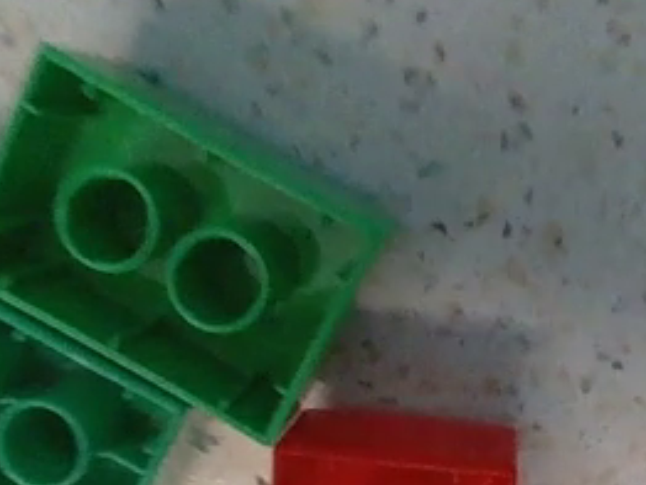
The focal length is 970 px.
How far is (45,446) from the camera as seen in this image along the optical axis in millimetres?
136

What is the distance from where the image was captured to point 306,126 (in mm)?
142

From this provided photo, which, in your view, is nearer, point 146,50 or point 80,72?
point 80,72

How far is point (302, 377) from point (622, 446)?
0.168 feet

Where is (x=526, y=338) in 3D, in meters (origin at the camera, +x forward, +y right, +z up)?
(0.138, 0.030, -0.014)

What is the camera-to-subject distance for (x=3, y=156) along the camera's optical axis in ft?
0.413

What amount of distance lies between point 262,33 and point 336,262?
34 millimetres

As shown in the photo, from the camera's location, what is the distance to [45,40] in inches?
5.83

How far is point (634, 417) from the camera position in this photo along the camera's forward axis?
0.447ft

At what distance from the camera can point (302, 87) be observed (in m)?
0.141

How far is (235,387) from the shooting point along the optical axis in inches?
5.11

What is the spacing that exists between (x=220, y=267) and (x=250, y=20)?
0.035 meters

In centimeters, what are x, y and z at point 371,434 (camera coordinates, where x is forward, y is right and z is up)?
(13.1, 0.7, -2.6)

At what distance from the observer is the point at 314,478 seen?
125mm

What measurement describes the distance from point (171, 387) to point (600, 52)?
0.239 feet

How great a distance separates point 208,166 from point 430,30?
0.036m

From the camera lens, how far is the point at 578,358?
13.7cm

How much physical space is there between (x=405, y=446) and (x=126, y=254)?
4.5 centimetres

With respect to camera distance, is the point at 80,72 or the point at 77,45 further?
the point at 77,45

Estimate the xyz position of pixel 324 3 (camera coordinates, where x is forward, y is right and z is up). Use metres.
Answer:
(0.140, 0.001, 0.033)
